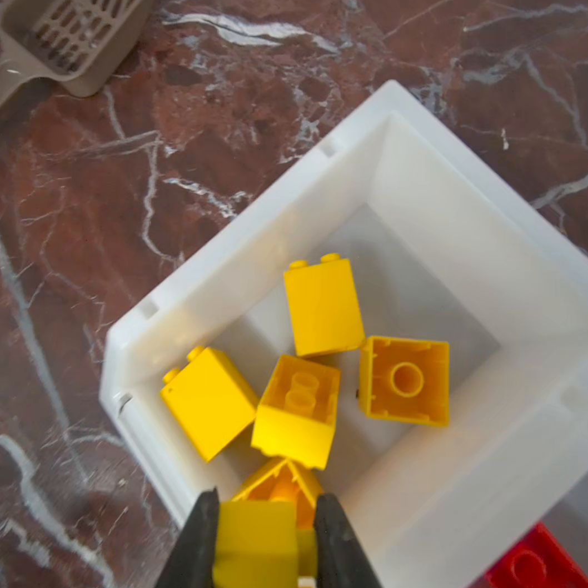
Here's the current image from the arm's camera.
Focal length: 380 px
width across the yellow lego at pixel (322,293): 32 mm
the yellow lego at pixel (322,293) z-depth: 177 mm
